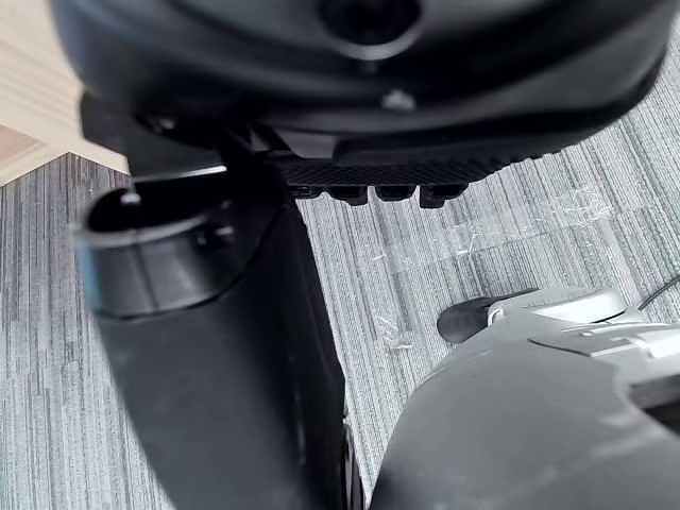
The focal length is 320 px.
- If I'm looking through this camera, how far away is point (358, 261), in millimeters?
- 696 millimetres or so.
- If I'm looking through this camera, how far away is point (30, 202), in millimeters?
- 1031 millimetres or so.
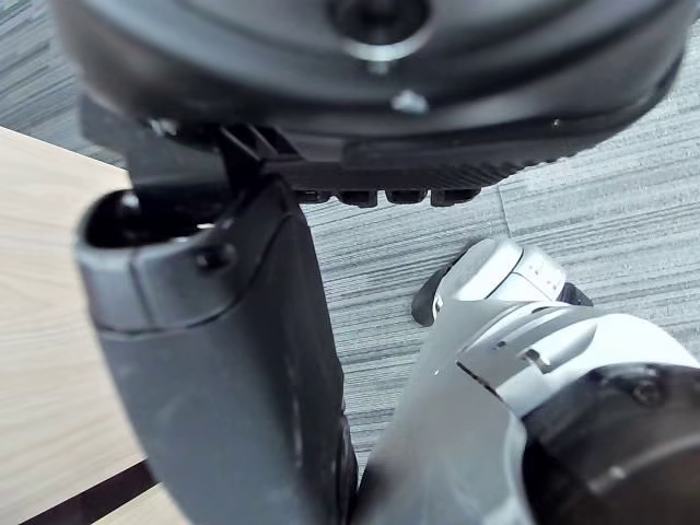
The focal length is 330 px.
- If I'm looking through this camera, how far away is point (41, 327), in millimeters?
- 395 millimetres or so.
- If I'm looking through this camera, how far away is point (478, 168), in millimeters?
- 74 millimetres or so.
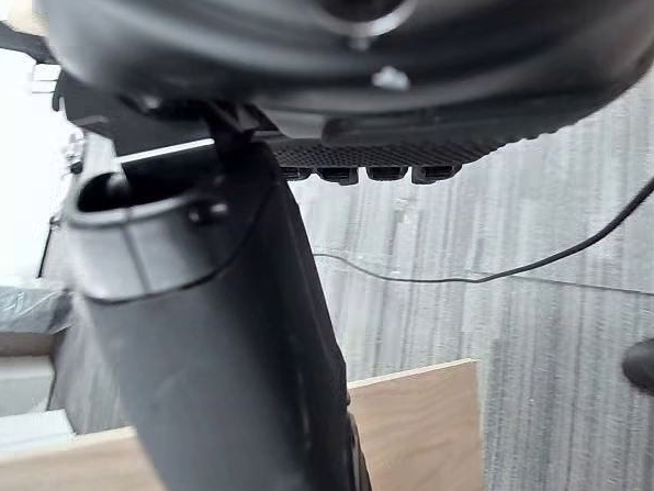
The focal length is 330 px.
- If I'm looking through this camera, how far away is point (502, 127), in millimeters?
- 62 millimetres or so.
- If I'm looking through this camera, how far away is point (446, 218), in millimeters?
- 766 millimetres or so.
